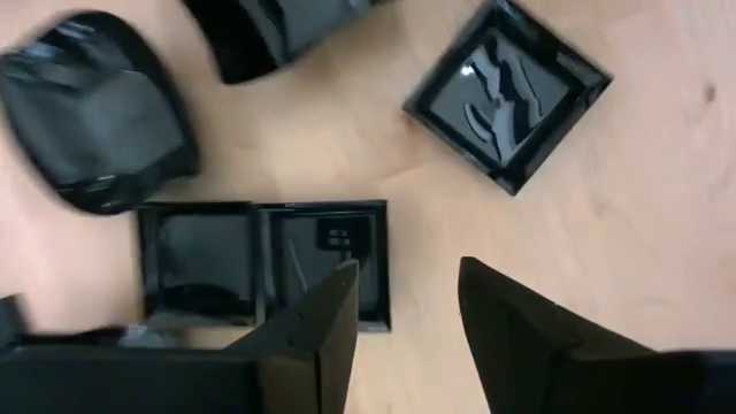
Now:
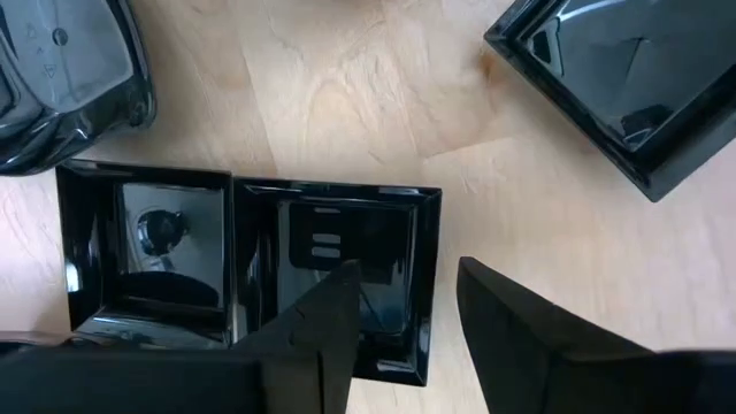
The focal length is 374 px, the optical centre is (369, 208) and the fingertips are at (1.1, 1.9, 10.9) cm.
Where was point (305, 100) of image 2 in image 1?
[297, 151]
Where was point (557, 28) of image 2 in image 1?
[447, 94]
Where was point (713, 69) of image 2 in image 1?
[543, 112]
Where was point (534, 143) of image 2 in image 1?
[442, 167]
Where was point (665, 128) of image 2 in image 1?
[522, 148]
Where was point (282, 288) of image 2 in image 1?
[289, 282]
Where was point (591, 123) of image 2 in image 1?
[476, 150]
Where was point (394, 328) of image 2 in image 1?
[367, 299]
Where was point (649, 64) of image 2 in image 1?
[506, 112]
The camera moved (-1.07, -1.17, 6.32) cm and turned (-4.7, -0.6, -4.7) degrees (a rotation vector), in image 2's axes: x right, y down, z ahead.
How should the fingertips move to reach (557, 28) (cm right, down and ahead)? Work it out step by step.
In image 1: (447, 94)
Lens distortion: small
Corrected for the turn = (447, 94) rotated by (4.7, 0.6, 4.7) degrees = (464, 66)
Parallax in x = 464 - 557 = -93 px
Pixels from centre = 464 - 369 = 95 px
Depth = (focal length · move right - pixels from centre · move ahead) / parallax = (374 · (-1.07) - 95 · 6.32) / (-93) = (-400.18 - 600.4) / (-93) = -1000.58 / (-93) = 10.8 cm
Right of the camera = (x - centre x) · depth / focal length = (557 - 369) · 10.8 / 374 = 5.4 cm
Down from the camera = (y - centre y) · depth / focal length = (28 - 208) · 10.8 / 374 = -5.2 cm
From the fingertips = (right, down, depth) - fingertips = (5.4, -5.2, 10.8) - (1.1, 1.9, 10.9) = (4.3, -7.1, -0.1) cm
If I closed now, would that point be between the fingertips? no
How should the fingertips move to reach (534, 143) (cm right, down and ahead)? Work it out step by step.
In image 1: (442, 167)
Lens distortion: small
Corrected for the turn = (442, 167) rotated by (4.7, 0.6, 4.7) degrees = (451, 142)
Parallax in x = 451 - 534 = -83 px
Pixels from centre = 451 - 369 = 82 px
Depth = (focal length · move right - pixels from centre · move ahead) / parallax = (374 · (-1.07) - 82 · 6.32) / (-83) = (-400.18 - 518.24) / (-83) = -918.42 / (-83) = 11.1 cm
Right of the camera = (x - centre x) · depth / focal length = (534 - 369) · 11.1 / 374 = 4.9 cm
Down from the camera = (y - centre y) · depth / focal length = (143 - 208) · 11.1 / 374 = -1.9 cm
From the fingertips = (right, down, depth) - fingertips = (4.9, -1.9, 11.1) - (1.1, 1.9, 10.9) = (3.8, -3.8, 0.2) cm
If I closed now, would that point be between the fingertips? no
